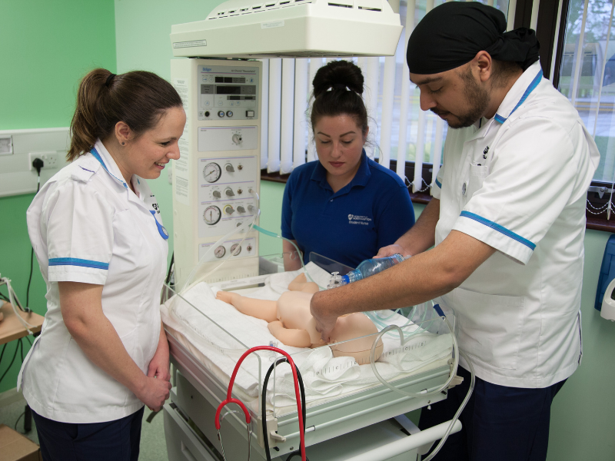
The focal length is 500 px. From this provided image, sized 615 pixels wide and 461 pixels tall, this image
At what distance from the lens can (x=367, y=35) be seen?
44.0 inches

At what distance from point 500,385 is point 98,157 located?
46.0 inches

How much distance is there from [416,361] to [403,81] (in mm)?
1452

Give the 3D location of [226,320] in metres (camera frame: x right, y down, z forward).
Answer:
(-0.23, 0.25, 1.41)

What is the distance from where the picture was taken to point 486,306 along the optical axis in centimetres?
131

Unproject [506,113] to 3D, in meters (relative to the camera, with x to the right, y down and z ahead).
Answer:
(0.49, -0.29, 1.23)

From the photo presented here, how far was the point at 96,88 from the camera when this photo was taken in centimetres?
121

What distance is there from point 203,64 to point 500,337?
46.6 inches

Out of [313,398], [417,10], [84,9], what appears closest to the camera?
[313,398]

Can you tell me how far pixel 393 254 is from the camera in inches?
63.3

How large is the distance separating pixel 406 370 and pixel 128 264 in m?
0.71

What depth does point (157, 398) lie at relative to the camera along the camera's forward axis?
1308 mm

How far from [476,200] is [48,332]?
107 centimetres

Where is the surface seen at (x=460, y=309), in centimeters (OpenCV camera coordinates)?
(42, 21, 137)

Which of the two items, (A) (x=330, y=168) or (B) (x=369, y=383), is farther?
(A) (x=330, y=168)

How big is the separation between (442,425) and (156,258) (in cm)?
81

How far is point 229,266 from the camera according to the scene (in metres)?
1.80

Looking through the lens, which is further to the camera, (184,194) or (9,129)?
(9,129)

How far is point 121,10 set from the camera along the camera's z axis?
2953 millimetres

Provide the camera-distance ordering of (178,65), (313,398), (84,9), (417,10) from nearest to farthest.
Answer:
(313,398) < (178,65) < (417,10) < (84,9)

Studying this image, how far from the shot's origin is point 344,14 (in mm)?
1072

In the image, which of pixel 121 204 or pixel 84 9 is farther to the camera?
pixel 84 9

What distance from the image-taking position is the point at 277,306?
154 cm
